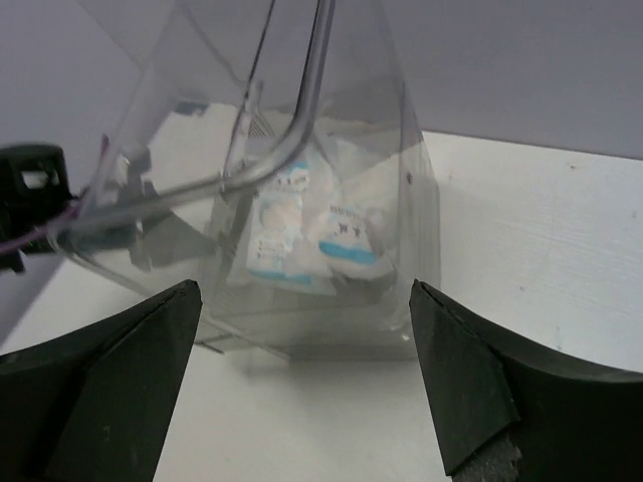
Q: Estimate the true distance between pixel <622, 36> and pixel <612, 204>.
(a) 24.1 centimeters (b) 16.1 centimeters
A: b
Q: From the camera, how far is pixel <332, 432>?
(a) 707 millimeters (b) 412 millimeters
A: b
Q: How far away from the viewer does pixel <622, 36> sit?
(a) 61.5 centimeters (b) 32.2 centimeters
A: b
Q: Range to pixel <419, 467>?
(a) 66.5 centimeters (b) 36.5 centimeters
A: b
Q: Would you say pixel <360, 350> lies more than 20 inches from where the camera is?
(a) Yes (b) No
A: b
